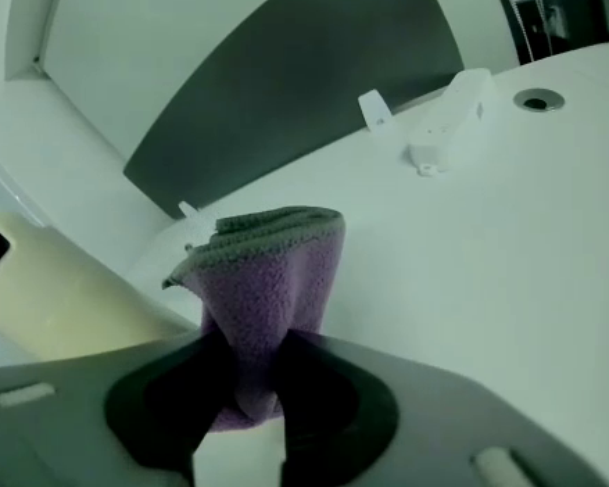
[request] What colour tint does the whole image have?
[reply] A greenish tint
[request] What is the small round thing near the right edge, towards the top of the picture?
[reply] A round ring with a dark hole, set in the white surface
[request] Is the cloth located at <269, 269> more than 11 cm from where the picture was taken? Write 1 for yes and 0 for no.
[reply] 0
[request] Is the spot at pixel <226, 67> more remote from the camera than the spot at pixel <287, 154>? Write 1 for yes and 0 for no.
[reply] 0
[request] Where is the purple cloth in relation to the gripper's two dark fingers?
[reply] Pinched between them
[request] In this picture, how far from the camera is the spot at pixel <217, 332>?
[reply] roughly 8.4 cm
